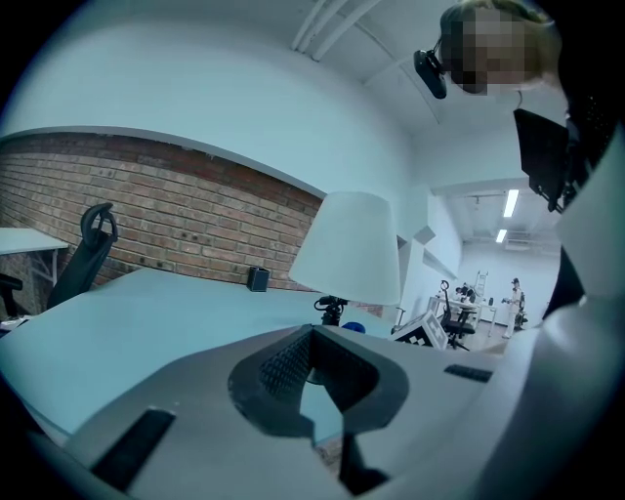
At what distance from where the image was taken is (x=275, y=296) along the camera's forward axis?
30.72 inches

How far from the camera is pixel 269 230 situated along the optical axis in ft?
2.944

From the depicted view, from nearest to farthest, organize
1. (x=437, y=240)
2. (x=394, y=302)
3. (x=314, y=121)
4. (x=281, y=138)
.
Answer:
(x=394, y=302)
(x=281, y=138)
(x=314, y=121)
(x=437, y=240)

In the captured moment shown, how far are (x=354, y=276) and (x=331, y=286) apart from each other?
36 mm

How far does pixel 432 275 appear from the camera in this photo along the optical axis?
250.7cm

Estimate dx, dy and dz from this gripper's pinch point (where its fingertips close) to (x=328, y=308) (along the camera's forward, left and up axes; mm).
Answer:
(178, -28, -61)

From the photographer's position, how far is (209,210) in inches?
28.03

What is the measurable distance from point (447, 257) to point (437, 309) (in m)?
1.172

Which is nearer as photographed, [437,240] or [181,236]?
[181,236]

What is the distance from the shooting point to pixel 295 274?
0.234 meters

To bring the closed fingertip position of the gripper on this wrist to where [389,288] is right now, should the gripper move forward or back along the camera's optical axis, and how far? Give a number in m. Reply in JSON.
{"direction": "forward", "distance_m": 0.095}

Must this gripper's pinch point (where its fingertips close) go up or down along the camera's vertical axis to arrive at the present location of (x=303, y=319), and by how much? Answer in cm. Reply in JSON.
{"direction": "down", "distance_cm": 22.3}

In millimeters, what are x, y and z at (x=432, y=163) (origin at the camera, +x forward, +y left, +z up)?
(1442, -1593, 1169)

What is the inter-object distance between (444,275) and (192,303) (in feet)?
15.287

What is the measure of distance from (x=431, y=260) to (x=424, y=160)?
1.647m

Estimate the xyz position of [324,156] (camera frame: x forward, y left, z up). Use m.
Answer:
(0.907, -0.094, 0.657)

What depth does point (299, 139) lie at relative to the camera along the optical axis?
2.637ft

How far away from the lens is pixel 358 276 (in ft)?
0.663

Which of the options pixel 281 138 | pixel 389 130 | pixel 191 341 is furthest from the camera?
pixel 389 130

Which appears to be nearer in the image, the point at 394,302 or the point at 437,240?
the point at 394,302

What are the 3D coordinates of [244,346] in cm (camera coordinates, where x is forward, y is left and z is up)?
(6.9, 3.7, -5.2)

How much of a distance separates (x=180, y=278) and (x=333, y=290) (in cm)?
79.5

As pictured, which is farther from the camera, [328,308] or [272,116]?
[272,116]

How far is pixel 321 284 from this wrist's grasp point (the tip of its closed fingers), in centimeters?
9.6

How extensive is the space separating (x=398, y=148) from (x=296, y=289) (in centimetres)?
198.8

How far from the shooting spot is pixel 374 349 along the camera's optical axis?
2.71 inches

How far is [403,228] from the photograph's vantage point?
1.503 m
